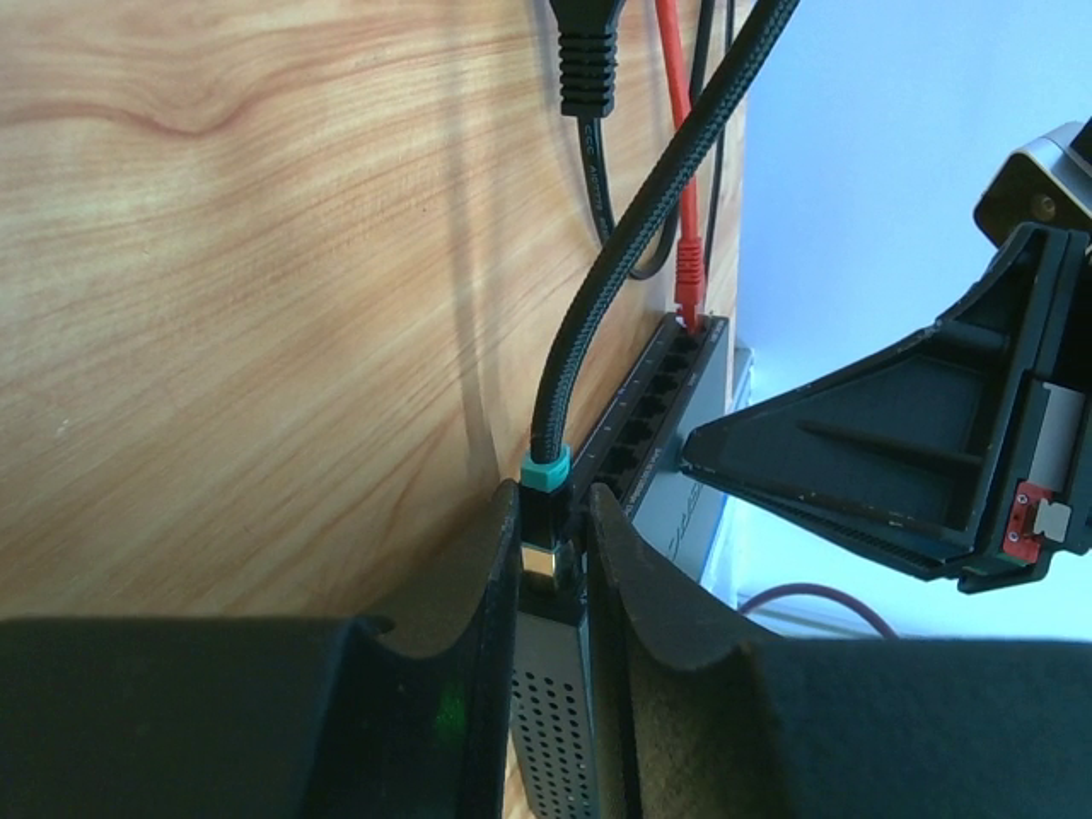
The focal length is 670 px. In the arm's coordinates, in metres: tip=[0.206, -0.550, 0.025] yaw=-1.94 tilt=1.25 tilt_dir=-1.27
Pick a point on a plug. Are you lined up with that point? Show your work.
Plug: at (598, 81)
Spot straight below the gripper: (552, 505)
Error right in the image ~ 0.015 m
Error up in the image ~ 0.091 m
Image right, in the arm's axes = (cos(yaw), sin(yaw)) = (cos(-1.94), sin(-1.94)) = (-0.361, -0.933)
Image up, in the arm's axes = (-sin(yaw), cos(yaw)) = (0.933, -0.361)
Move = error right * image right + error up * image up = 0.015 * (-0.361, -0.933) + 0.091 * (0.933, -0.361) = (0.079, -0.047) m
New position = tip + move = (0.206, -0.550) + (0.079, -0.047) = (0.285, -0.597) m
Length of the move = sqrt(0.079**2 + (-0.047)**2) = 0.092 m
Lined up (within 0.02 m)? 0.092 >= 0.02, so no
